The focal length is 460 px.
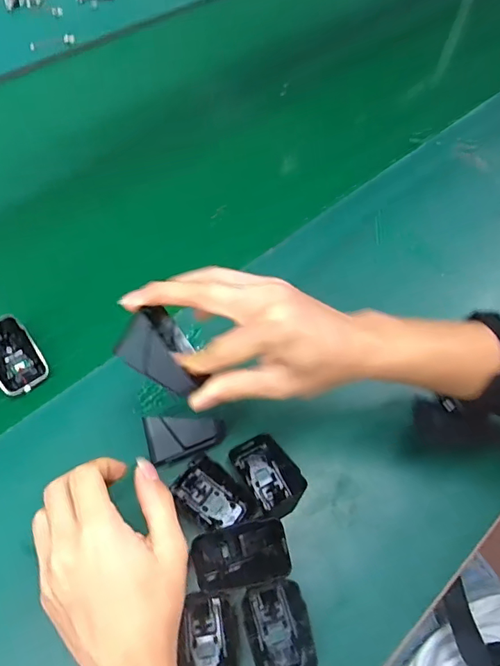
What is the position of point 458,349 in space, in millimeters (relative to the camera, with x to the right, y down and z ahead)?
(148, 12, 324)

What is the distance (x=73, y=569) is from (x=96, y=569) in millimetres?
13

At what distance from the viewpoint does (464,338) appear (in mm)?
333

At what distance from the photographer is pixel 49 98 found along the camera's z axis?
76.5cm

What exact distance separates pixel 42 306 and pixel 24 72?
0.388 metres

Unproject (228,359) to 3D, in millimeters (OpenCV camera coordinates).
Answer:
(-13, 17, 290)

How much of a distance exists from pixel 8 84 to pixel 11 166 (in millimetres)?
124

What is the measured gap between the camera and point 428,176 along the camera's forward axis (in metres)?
0.651

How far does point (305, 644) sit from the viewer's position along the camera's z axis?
0.331 m

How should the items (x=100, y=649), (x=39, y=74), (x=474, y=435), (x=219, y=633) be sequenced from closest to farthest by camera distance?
1. (x=100, y=649)
2. (x=219, y=633)
3. (x=474, y=435)
4. (x=39, y=74)

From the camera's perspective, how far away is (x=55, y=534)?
0.278 metres

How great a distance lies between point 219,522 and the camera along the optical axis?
15.16 inches

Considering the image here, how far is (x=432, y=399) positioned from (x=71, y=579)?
0.290 meters

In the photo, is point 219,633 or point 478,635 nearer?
point 219,633

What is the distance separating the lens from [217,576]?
35.1cm

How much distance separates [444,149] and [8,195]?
701mm

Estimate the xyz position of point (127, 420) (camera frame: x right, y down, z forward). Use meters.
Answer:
(-0.115, 0.082, 0.429)

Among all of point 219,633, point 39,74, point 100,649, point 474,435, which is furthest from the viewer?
point 39,74

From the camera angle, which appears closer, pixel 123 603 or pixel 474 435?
pixel 123 603

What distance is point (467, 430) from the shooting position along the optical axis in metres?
0.387

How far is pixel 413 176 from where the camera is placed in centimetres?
64.3

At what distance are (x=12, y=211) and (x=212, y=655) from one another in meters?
0.752

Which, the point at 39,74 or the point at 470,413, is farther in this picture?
the point at 39,74
